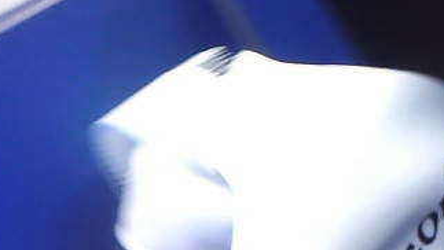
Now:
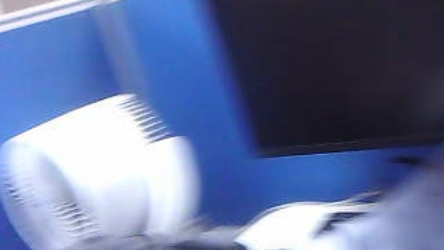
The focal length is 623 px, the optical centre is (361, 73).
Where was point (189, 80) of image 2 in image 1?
[292, 9]
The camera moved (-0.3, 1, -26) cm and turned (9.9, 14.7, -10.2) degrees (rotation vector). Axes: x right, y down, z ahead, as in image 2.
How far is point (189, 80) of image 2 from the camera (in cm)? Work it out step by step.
Same point in image 1: (292, 9)
Lens distortion: small
With the camera's turn undone = (292, 9) rotated by (-9.9, -14.7, 10.2) degrees = (127, 90)
Parallax in x = 127 - 189 = -62 px
Pixels from centre = 127 - 361 = -234 px
Depth = (focal length × move right - pixels from centre × move ahead) / parallax = (623 × (-0.3) - (-234) × (-26)) / (-62) = (-186.9 - 6084) / (-62) = -6270.9 / (-62) = 101.1 cm
